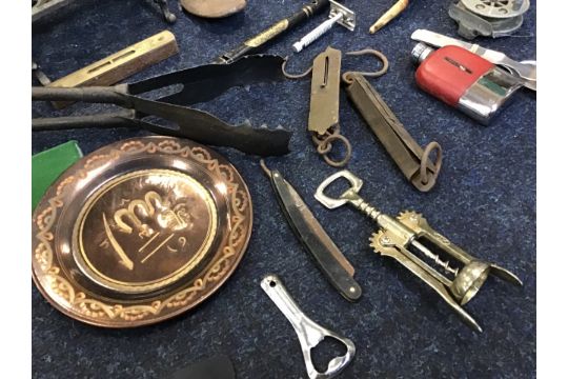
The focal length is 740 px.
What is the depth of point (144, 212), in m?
0.69
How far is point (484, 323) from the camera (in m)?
0.63
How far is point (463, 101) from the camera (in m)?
0.74
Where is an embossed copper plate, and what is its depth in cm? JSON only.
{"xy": [139, 232], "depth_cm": 67.7}
